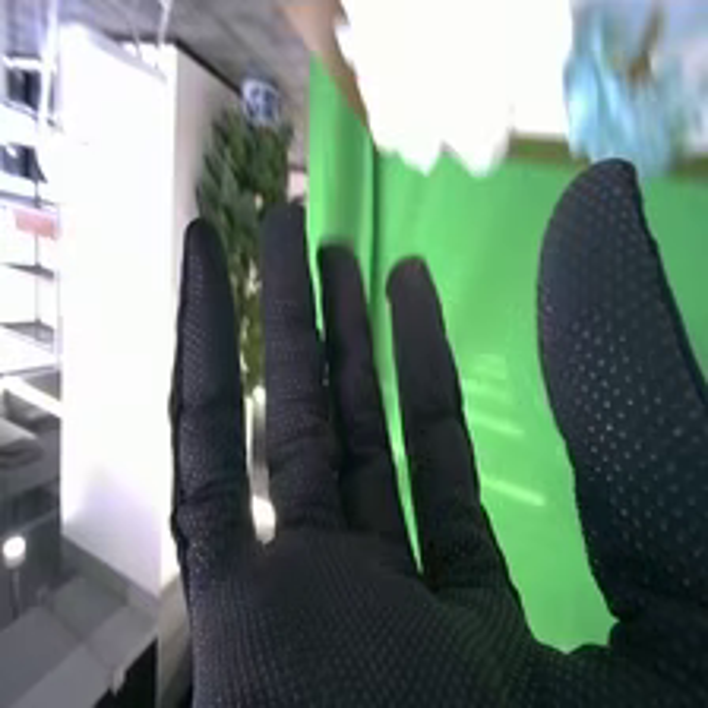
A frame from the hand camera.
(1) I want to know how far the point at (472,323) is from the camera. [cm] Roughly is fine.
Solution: 112 centimeters
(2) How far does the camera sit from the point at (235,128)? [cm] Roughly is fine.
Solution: 253 centimeters
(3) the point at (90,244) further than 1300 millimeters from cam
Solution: yes
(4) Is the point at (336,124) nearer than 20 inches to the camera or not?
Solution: no
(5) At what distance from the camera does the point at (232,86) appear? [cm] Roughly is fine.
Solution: 275 centimeters
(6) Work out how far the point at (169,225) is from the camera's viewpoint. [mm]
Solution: 2504 millimeters
